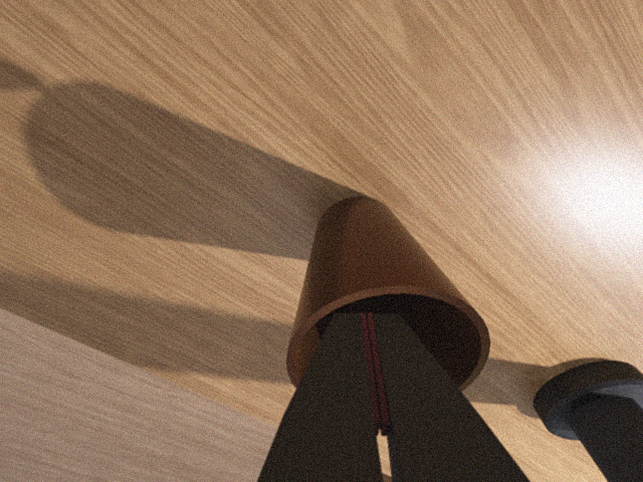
Question: is the camera less than 500mm away from point (574, 428)
(Y/N)
Answer: Y

Question: From point (529, 30), how far is the cup at (379, 266)?
Answer: 129mm

Question: More than 70mm between the camera and point (554, 166)? (Y/N)
Answer: Y

